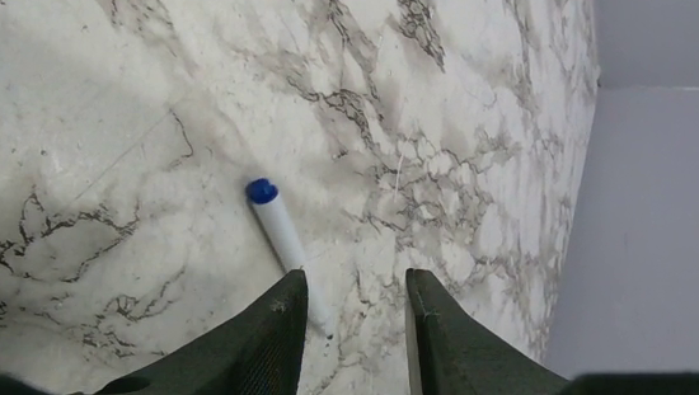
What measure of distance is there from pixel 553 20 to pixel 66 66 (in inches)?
20.00

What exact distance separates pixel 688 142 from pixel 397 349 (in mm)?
717

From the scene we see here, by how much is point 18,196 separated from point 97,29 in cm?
4.4

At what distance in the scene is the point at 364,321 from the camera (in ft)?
0.900

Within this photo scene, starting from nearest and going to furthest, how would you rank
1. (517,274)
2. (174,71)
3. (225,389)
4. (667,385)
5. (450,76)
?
(667,385)
(225,389)
(174,71)
(450,76)
(517,274)

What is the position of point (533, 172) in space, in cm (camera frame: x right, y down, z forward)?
(18.4, -2.5, 54.2)

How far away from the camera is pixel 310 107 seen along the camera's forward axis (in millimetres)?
215

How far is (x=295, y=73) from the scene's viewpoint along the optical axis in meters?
0.204

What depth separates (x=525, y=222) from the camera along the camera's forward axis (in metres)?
0.541

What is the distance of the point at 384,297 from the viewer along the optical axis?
0.289m

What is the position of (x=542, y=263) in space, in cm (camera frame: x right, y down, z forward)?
(22.8, 7.8, 63.7)

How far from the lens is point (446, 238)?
0.358 metres

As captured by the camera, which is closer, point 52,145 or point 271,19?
point 52,145

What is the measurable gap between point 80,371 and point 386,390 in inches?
7.76

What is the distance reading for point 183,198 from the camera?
0.166 meters

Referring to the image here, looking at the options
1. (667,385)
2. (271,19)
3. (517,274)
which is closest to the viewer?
(667,385)

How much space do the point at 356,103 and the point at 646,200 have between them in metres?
0.719

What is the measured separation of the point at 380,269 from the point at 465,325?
7.24 inches

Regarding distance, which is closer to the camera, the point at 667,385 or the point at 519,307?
the point at 667,385

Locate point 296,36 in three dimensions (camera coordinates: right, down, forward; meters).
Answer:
(-0.019, -0.058, 0.201)

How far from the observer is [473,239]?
404 millimetres

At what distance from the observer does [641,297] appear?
757 mm

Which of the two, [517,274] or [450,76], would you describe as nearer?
[450,76]
